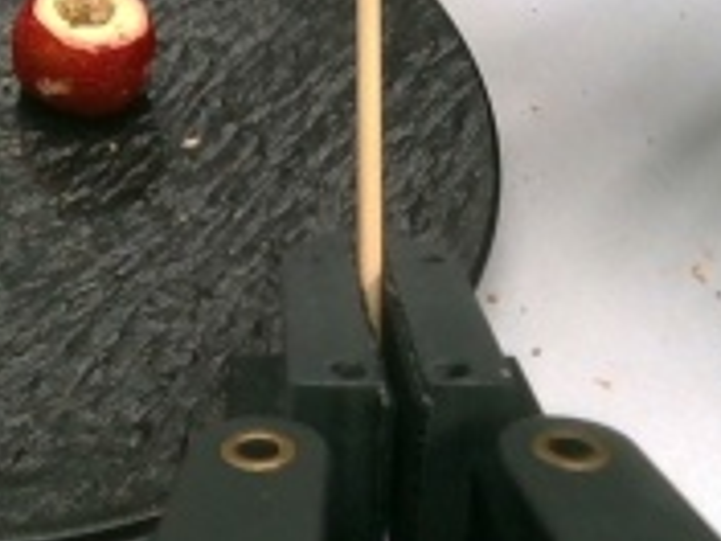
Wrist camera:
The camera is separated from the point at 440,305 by 9.0 cm.
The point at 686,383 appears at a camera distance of 19.8 cm.
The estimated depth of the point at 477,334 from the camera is 8.5 cm.
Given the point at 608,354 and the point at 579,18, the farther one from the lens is the point at 579,18.
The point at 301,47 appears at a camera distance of 21.5 cm.
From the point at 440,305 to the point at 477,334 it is 0.6 cm.
